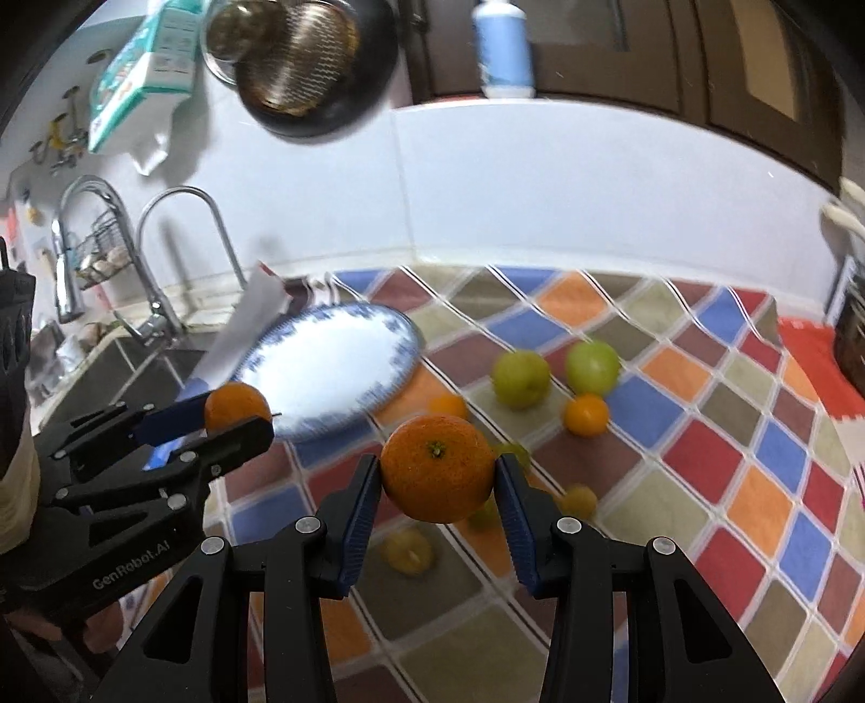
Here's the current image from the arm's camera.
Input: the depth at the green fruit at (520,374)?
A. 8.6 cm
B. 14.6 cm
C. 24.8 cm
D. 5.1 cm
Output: C
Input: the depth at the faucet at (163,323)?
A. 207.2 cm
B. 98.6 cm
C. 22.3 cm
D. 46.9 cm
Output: D
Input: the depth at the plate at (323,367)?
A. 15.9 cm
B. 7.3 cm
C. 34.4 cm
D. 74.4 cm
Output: C
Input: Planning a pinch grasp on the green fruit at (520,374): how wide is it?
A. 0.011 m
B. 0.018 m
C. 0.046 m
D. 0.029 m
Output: C
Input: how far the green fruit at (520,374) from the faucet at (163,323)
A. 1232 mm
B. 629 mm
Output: B
